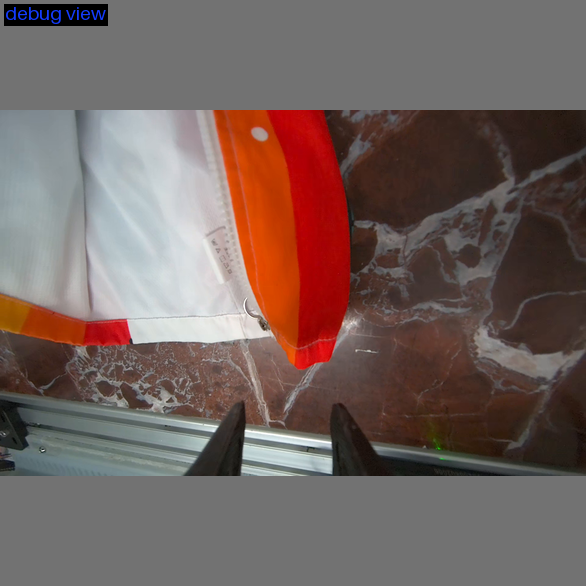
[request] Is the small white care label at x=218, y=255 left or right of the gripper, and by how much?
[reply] Approximately 0.047 meters to the left.
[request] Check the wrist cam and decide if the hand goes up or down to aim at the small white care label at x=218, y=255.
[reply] Direction: up.
